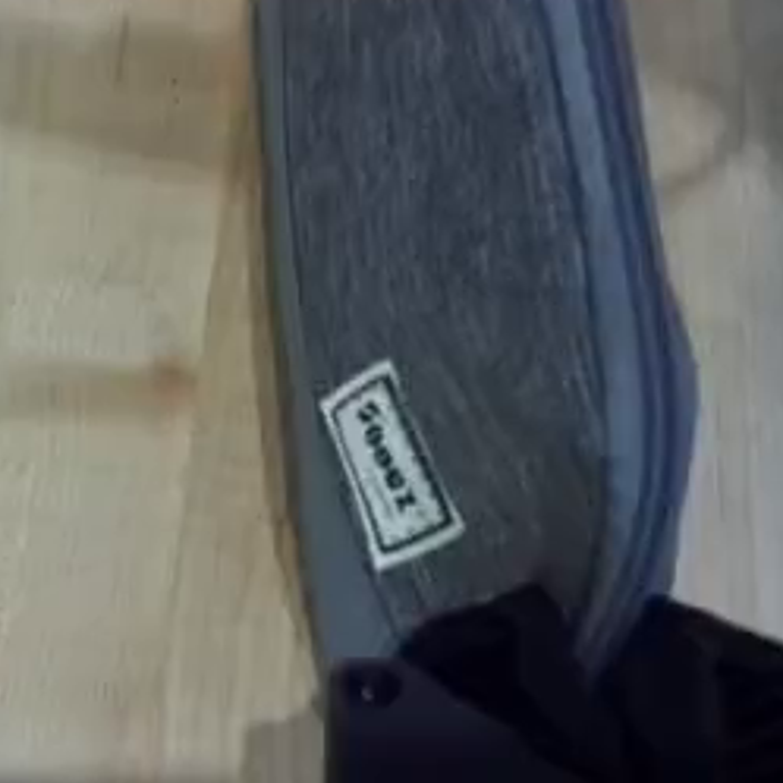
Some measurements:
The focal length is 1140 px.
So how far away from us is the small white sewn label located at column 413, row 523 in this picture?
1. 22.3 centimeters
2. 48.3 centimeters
1
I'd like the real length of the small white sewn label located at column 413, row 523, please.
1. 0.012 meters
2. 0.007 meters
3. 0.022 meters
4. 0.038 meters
4
